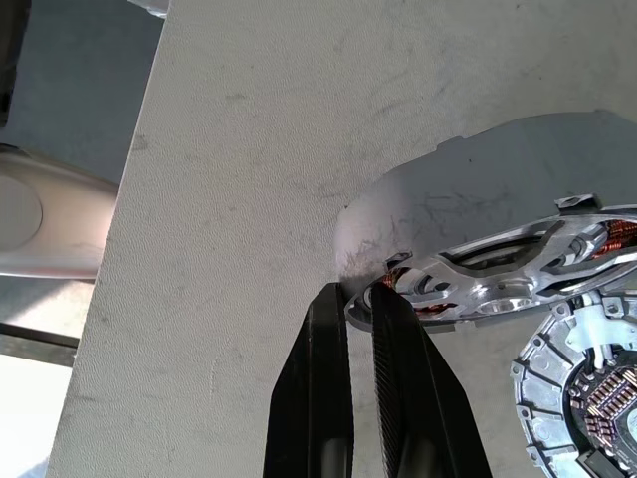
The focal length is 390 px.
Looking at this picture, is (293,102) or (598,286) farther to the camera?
(293,102)

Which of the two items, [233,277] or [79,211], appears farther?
[79,211]

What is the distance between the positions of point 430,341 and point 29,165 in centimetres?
34.5

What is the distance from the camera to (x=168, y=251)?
6.88 inches

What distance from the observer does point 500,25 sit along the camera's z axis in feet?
0.593

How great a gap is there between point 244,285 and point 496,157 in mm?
128

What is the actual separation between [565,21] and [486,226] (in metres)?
0.172

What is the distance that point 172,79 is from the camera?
0.173 meters

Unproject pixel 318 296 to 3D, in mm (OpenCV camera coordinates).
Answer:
(1, 12, 83)

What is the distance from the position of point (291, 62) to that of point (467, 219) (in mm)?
134

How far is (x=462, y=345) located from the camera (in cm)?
17.9

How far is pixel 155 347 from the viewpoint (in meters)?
0.175

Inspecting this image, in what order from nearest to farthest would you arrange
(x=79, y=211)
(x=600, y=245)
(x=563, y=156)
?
1. (x=563, y=156)
2. (x=600, y=245)
3. (x=79, y=211)

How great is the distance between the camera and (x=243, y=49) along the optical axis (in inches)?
6.90

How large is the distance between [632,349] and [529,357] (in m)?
0.033

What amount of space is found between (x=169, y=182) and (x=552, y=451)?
7.31 inches

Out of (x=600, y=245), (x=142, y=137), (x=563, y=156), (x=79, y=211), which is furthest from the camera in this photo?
(x=79, y=211)

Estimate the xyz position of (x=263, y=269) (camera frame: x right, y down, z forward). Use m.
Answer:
(-0.023, 0.015, 0.180)

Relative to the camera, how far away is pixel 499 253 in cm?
9.9

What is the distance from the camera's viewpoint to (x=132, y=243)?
0.174m

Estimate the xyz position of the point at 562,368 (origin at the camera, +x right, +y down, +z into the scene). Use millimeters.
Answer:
(88, 47, 138)

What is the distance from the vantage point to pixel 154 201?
174 mm

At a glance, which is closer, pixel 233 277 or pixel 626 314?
pixel 626 314
